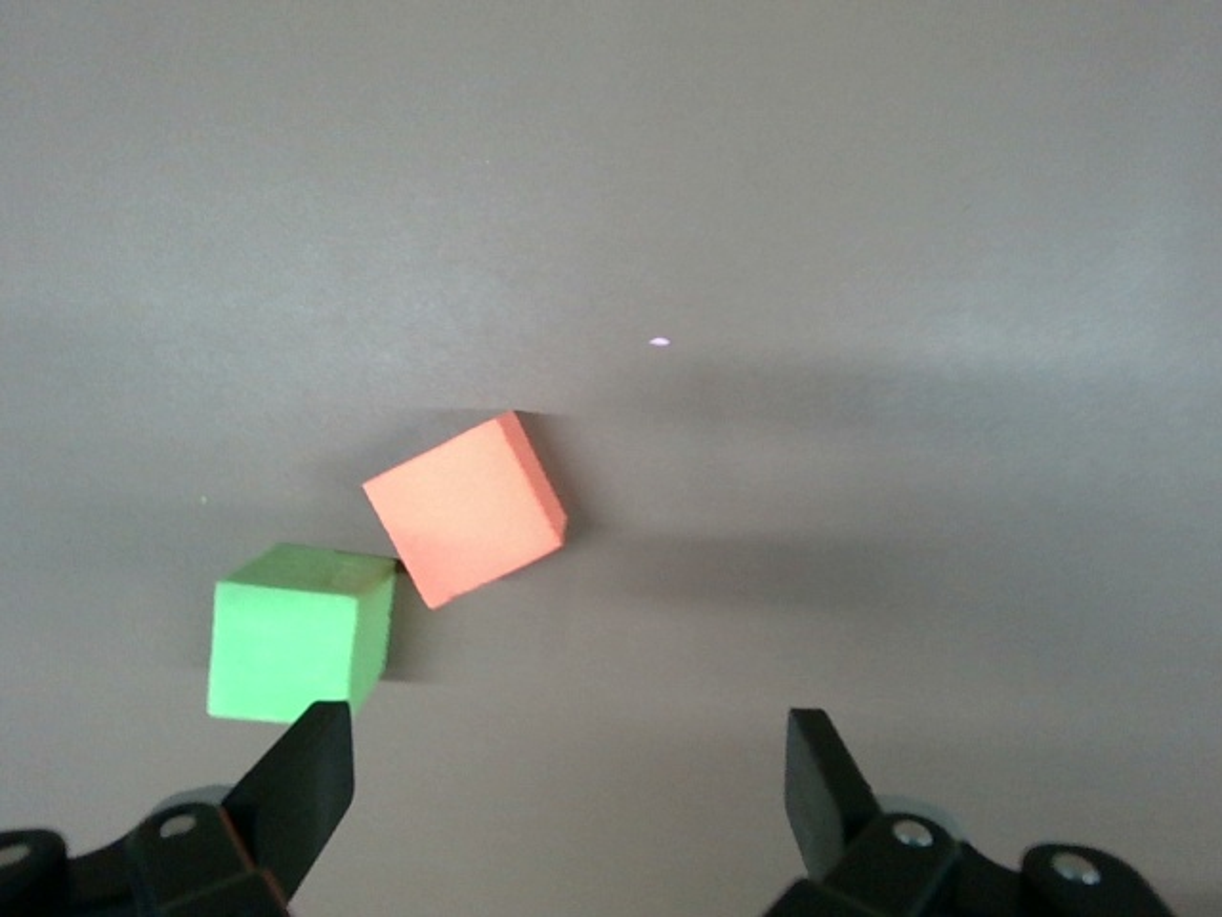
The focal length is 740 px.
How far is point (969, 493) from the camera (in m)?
0.365
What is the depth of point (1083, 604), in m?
0.374
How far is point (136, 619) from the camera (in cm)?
37.0
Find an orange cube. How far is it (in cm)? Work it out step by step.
Location: (464, 509)
Edges: (438, 446), (503, 576)
Span in the image = √((503 - 438)² + (576 - 446)²) = 145 px
Real span ≈ 6.0 cm
Depth = focal length · real span / span in the image = 740 · 6.0 / 145 = 30.6 cm
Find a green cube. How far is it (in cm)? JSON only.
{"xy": [302, 635], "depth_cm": 31.0}
